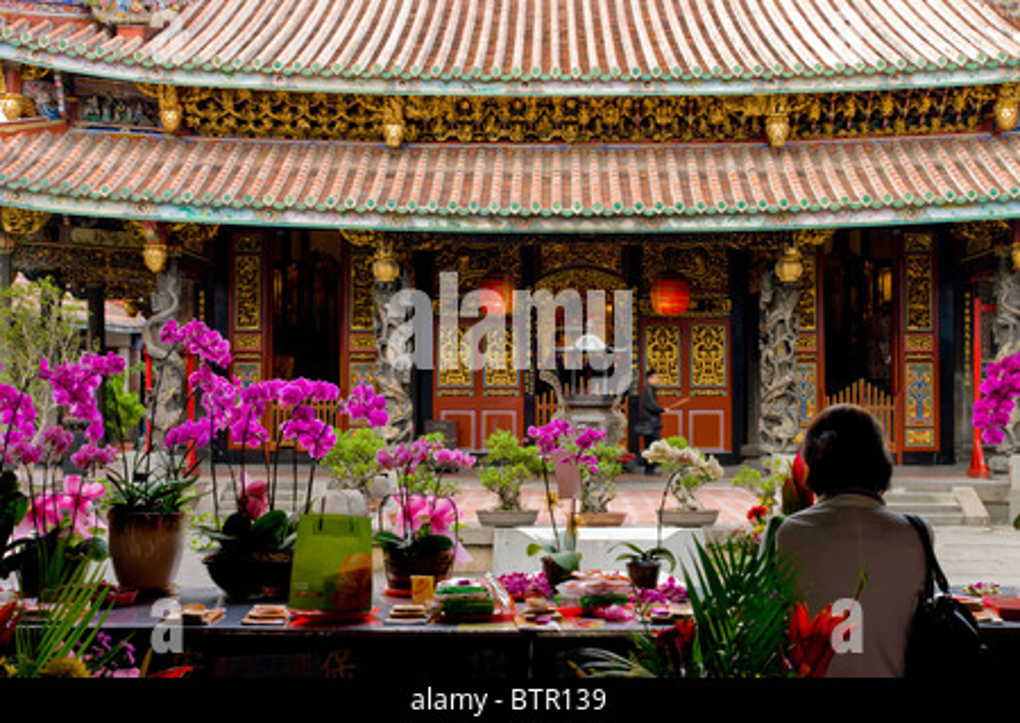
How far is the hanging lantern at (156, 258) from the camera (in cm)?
1161.7
